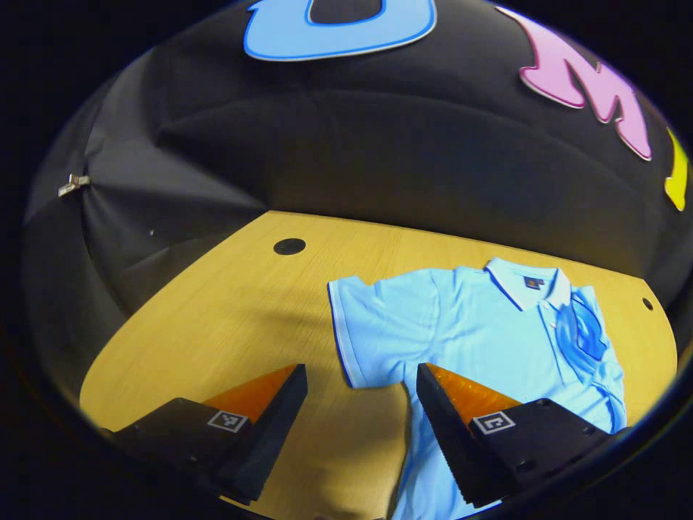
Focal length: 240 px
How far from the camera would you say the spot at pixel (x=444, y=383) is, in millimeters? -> 107 mm or so.
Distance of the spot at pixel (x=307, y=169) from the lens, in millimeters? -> It's 377 mm away.
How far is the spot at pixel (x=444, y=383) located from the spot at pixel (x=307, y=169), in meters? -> That's roughly 0.39 m.
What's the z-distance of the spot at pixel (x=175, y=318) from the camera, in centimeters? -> I'd estimate 23 cm.
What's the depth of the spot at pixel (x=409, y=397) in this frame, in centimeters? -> About 16 cm.
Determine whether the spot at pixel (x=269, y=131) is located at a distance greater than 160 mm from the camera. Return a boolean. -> True
